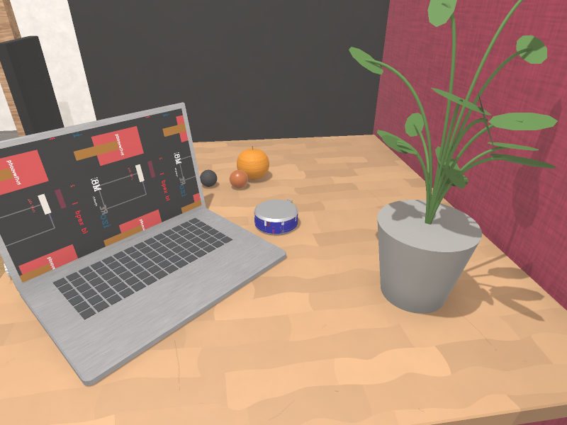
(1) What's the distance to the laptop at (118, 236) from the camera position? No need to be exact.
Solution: 0.66 metres.
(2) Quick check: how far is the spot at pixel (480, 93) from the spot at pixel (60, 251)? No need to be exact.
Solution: 0.63 metres.
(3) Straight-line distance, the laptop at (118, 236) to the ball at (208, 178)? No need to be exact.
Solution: 0.27 metres.
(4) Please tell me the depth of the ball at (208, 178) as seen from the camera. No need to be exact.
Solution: 0.87 metres.
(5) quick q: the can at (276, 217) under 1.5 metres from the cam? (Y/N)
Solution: Y.
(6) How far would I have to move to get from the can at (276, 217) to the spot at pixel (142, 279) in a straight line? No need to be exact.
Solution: 0.25 metres.
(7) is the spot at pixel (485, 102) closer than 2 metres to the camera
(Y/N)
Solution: Y.
